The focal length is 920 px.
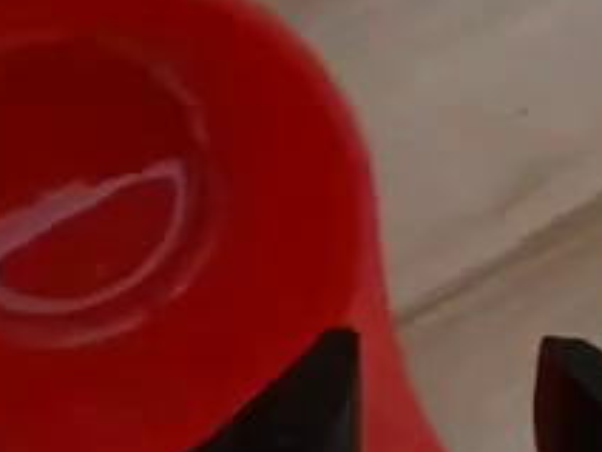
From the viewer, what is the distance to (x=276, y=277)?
0.156 m

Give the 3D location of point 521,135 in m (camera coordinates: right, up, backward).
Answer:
(0.046, 0.019, -0.188)

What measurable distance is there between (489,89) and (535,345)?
0.203 ft

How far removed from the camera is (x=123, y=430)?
0.482 feet

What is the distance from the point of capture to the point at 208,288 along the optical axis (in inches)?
6.24

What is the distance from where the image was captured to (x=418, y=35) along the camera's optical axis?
6.80 inches

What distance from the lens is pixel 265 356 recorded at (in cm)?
15.4

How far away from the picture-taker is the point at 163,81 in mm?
152

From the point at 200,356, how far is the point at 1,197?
4.1 centimetres

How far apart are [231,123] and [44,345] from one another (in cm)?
4.7

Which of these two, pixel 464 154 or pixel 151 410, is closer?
pixel 151 410

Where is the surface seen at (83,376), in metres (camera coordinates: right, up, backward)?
(-0.035, -0.024, -0.152)

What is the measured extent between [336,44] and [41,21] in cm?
5.2

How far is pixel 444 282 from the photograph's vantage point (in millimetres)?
192

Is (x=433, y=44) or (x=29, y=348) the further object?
(x=433, y=44)

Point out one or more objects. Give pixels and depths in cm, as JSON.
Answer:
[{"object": "red measuring cup", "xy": [55, 311], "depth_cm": 15.4}]

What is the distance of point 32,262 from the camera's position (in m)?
0.152
